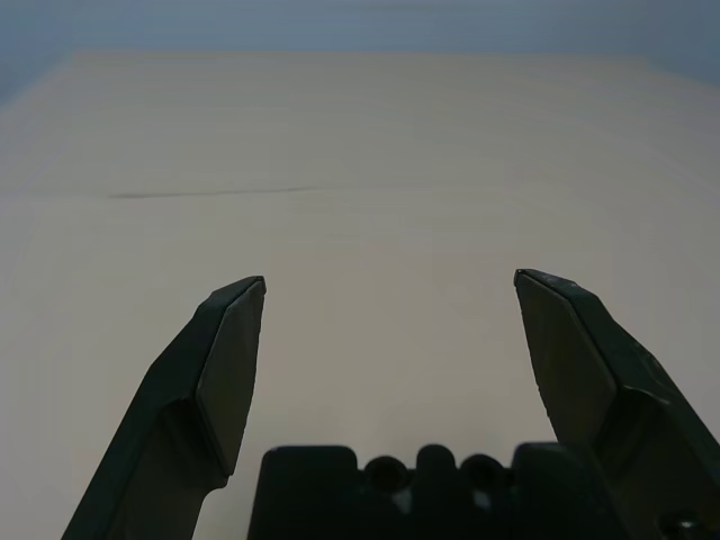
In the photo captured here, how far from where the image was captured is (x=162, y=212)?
376 millimetres

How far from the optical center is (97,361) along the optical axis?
24.8 centimetres

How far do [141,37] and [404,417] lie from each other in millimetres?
660

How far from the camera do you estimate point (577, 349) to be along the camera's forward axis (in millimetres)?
88

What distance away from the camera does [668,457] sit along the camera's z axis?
0.224 ft

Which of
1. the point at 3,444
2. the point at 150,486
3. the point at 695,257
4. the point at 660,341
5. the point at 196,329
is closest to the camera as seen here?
the point at 150,486

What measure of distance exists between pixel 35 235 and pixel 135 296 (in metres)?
0.124

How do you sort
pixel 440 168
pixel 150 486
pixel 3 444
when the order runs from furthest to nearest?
1. pixel 440 168
2. pixel 3 444
3. pixel 150 486

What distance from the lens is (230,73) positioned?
0.628 meters

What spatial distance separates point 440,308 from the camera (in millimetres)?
300

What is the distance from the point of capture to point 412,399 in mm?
239

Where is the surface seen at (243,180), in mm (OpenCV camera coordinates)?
(-112, -87, 421)

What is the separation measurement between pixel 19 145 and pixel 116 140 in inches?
3.68

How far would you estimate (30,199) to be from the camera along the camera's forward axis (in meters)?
0.383

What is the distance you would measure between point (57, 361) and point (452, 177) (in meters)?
0.360

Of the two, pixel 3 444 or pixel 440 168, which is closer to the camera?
pixel 3 444

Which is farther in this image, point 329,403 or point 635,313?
point 635,313

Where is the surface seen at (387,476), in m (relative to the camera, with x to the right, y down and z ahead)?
(0.004, 0.029, 0.063)

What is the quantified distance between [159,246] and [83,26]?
0.476 metres

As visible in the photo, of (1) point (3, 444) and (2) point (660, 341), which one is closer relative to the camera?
(1) point (3, 444)

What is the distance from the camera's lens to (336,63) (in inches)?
27.11

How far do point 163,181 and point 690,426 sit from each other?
433mm

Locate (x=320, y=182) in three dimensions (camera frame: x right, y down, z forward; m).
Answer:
(-0.039, -0.085, 0.424)
